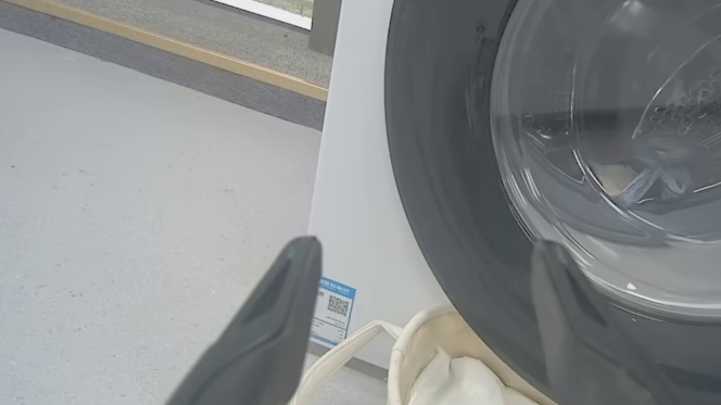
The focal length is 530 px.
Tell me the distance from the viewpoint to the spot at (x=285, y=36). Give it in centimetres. Close to 154.1 centimetres.
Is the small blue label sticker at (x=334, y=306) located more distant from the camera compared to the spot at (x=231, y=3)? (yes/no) no
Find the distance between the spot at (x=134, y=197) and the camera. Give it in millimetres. It's roughly 1025 millimetres from the lens.
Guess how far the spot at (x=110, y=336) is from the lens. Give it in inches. Maybe 29.9 inches.
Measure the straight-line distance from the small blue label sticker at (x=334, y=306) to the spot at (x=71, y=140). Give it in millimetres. Estimated: 767 millimetres.
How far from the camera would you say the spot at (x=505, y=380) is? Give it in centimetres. It's 60.8 centimetres away.
